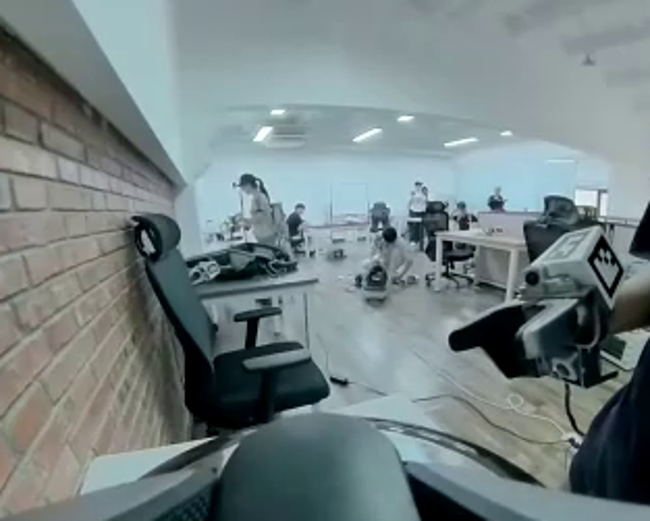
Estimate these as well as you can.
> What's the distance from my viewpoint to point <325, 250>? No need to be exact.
~17 feet
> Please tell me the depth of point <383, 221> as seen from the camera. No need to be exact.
~16 feet
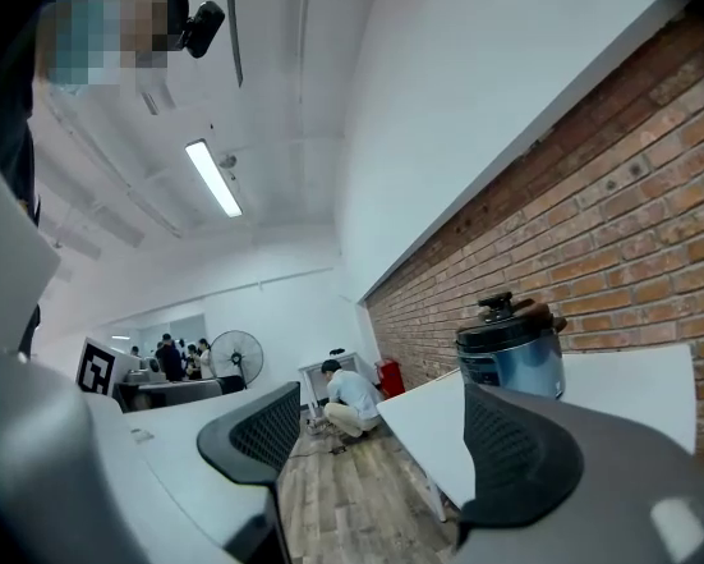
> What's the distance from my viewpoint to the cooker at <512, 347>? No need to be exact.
~1 foot
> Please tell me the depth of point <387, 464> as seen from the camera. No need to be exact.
~3 feet
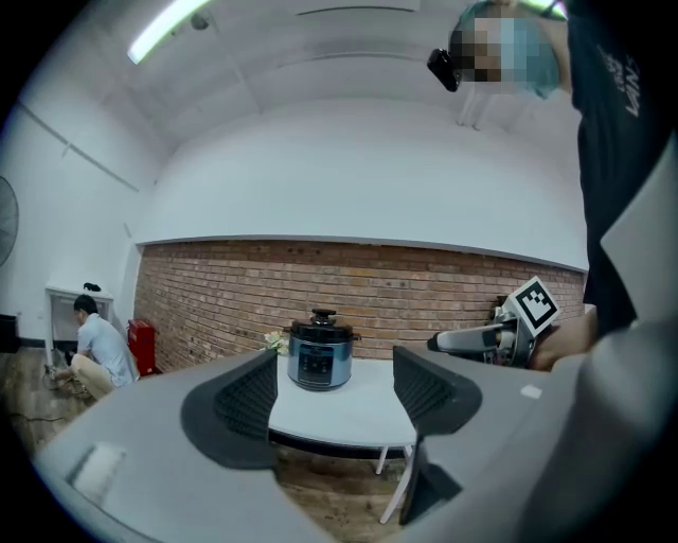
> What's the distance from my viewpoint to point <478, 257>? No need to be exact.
~3 feet
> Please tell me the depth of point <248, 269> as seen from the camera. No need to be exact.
~3 feet
